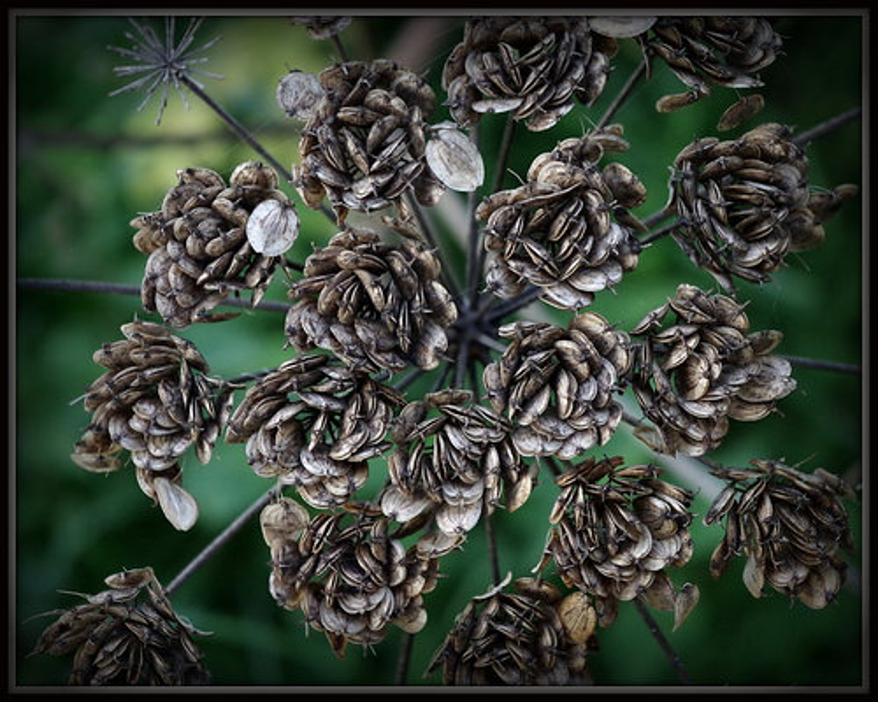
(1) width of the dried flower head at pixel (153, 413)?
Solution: 1.7cm.
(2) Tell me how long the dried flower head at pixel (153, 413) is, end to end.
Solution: 2.5cm.
